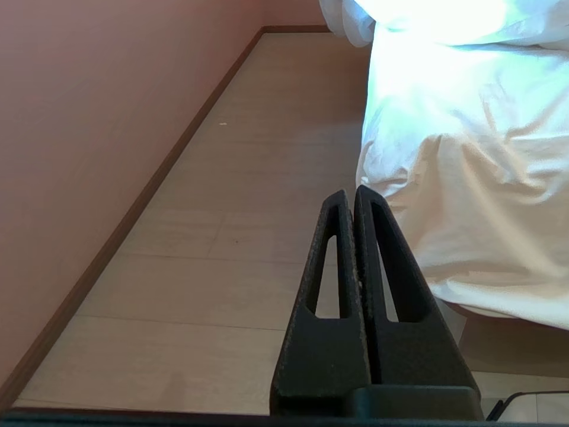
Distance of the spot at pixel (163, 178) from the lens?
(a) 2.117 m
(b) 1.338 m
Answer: b
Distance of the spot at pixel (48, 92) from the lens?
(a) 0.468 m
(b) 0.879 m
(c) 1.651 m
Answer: b
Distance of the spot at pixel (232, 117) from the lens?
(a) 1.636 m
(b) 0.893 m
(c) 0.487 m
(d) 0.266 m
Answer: a
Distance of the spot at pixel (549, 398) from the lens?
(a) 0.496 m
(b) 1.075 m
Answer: a
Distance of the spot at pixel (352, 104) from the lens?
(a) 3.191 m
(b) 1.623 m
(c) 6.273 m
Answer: b
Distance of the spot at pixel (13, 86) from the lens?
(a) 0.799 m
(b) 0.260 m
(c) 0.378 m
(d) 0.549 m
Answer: a
